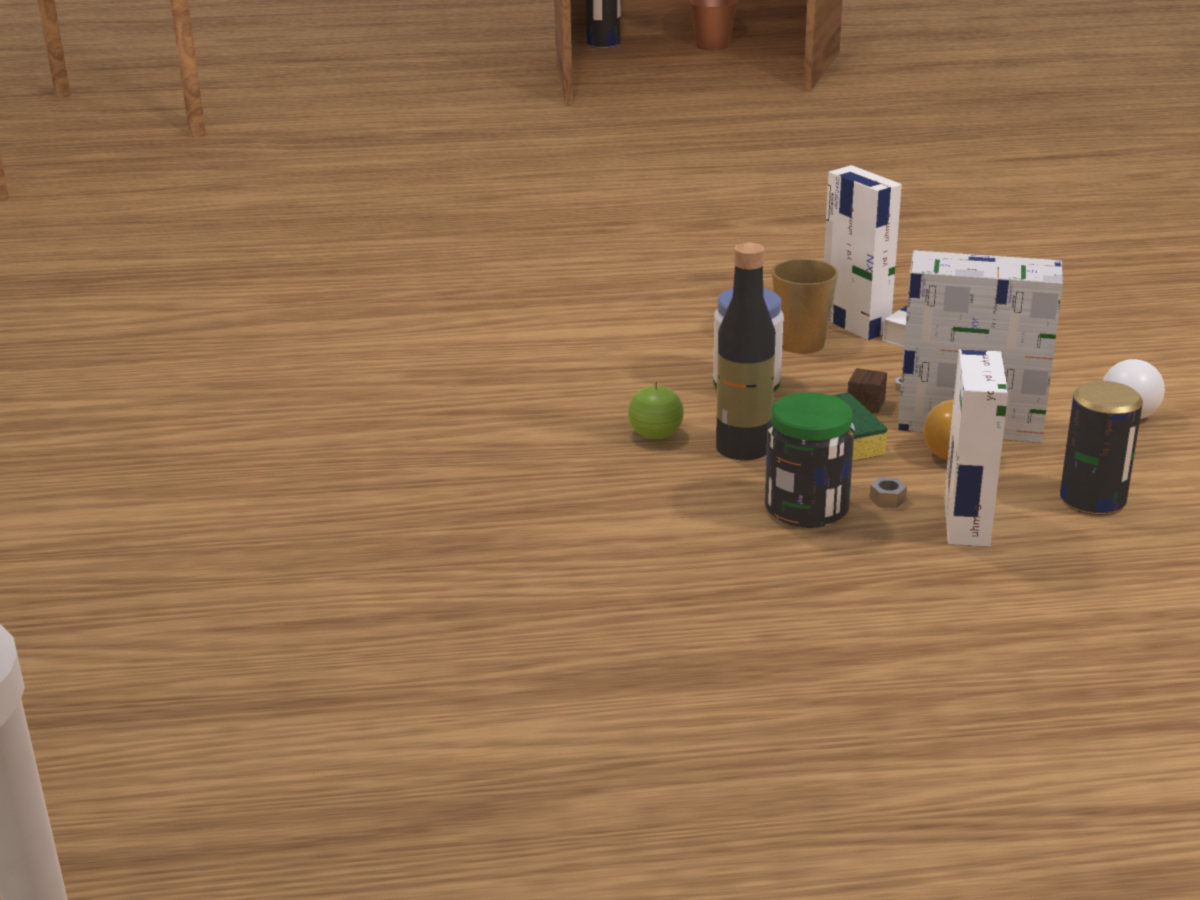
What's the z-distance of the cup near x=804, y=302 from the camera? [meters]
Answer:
I'd say 1.95 m.
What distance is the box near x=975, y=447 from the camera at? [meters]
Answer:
Roughly 1.56 m.
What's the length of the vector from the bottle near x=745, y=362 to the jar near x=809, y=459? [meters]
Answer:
It comes to 0.16 m.
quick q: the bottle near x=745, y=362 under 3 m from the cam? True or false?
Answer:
True
